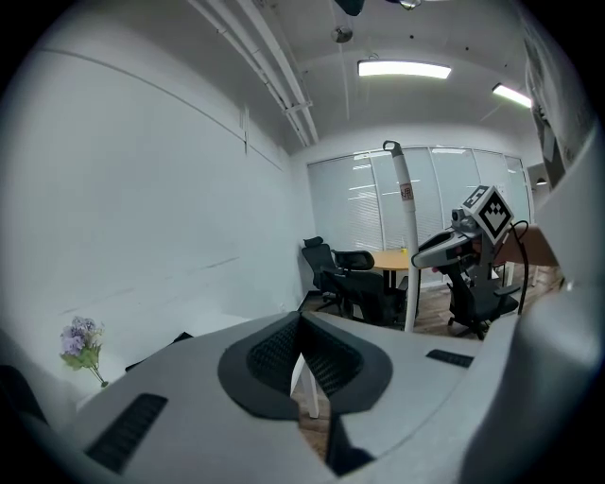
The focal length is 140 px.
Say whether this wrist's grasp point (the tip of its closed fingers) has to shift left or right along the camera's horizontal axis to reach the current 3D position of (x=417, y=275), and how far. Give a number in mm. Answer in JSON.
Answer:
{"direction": "right", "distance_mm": 207}

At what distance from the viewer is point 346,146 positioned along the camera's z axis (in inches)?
82.71

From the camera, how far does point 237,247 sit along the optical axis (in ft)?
3.308

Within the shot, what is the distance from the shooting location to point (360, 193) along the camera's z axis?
7.080ft

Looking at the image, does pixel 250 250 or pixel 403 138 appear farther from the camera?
pixel 403 138

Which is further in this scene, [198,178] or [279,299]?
[279,299]

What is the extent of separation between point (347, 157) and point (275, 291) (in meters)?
2.329

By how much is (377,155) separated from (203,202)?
2.537 m

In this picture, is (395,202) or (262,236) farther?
(395,202)

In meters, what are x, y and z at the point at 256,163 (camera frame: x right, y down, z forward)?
(-0.458, -0.830, 1.348)

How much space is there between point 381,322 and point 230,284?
3.996ft

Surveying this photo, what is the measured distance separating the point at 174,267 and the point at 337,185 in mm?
2353

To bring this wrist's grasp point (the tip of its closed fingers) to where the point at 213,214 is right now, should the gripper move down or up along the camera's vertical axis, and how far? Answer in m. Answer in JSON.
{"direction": "up", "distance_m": 0.232}

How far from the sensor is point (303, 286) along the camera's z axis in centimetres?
237.3

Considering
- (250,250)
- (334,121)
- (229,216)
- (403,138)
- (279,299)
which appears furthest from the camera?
(334,121)

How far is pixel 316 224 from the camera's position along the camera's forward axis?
2426 millimetres

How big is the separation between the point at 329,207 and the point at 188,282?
85.40 inches

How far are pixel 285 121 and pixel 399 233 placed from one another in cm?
287.8

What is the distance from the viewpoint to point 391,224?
2.059 meters

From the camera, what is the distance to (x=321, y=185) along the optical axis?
91.36 inches

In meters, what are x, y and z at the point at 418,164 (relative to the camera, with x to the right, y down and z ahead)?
(1.958, -1.302, 1.793)

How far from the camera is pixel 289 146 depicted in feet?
7.760

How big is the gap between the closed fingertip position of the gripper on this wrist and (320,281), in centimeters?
180.4

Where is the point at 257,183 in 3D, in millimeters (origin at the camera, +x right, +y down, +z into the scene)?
(-428, -585, 1339)

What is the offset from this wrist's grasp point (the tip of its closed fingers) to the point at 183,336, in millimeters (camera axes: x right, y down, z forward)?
(-562, 395, 381)

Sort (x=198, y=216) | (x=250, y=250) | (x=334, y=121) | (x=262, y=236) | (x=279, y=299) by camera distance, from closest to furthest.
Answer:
(x=198, y=216)
(x=250, y=250)
(x=262, y=236)
(x=279, y=299)
(x=334, y=121)

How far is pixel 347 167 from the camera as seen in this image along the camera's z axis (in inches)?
85.14
